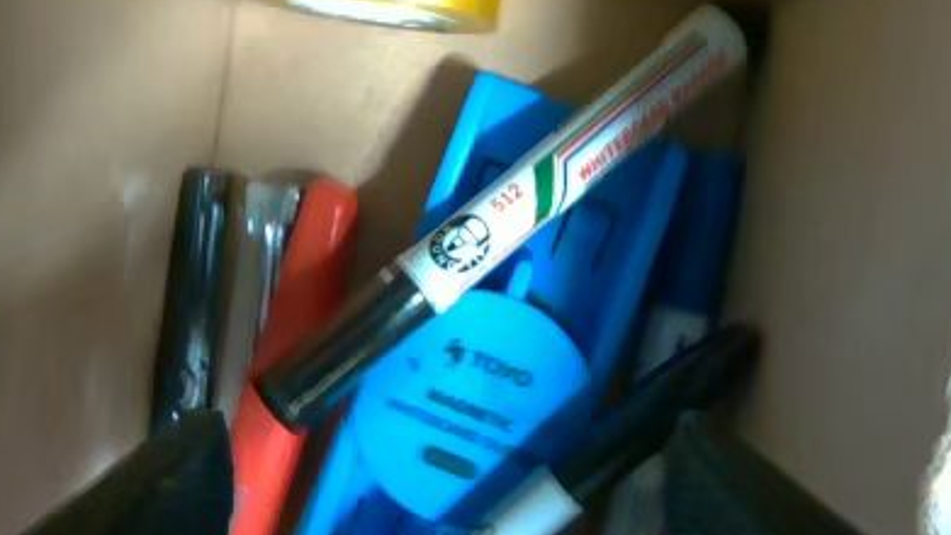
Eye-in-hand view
> If the gripper stays perfectly still, does the box near (x=42, y=59) have to move to the right to line up with it?
A. No
B. Yes
B. Yes
> Down or up — which way should the gripper shift in the frame to retreat from the box near (x=42, y=59)?
A. up
B. down
B. down
